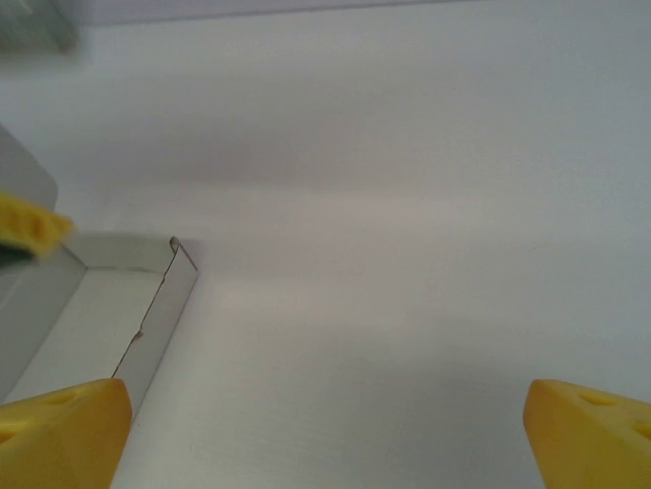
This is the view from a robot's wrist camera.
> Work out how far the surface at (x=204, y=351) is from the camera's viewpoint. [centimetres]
25.4 cm
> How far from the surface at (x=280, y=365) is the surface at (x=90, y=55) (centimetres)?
54.1 cm
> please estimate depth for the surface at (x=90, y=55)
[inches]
21.4 in
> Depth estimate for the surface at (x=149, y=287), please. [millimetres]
291 mm
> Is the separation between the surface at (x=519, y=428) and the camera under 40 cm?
yes
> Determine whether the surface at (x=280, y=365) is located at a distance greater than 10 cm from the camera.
yes
